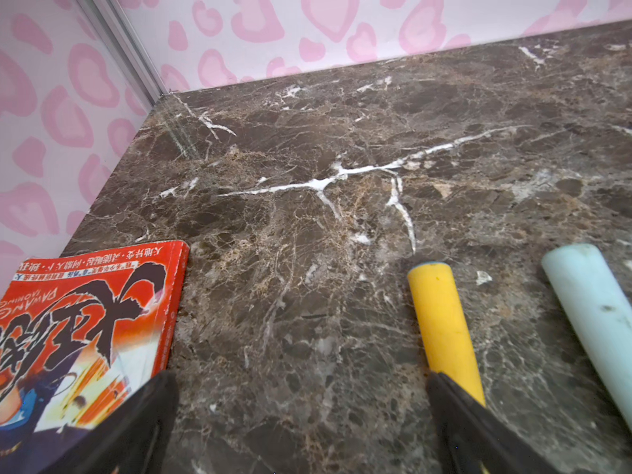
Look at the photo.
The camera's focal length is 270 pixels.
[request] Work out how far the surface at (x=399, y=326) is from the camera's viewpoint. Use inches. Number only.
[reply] 6.7
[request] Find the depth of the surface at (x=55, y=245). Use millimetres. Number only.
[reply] 283
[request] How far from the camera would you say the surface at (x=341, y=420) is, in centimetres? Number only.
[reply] 14.9
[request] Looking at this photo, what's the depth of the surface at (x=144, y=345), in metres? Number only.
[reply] 0.170
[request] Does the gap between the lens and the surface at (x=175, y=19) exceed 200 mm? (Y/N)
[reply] Y
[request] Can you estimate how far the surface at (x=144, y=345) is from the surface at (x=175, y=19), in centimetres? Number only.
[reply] 40.0
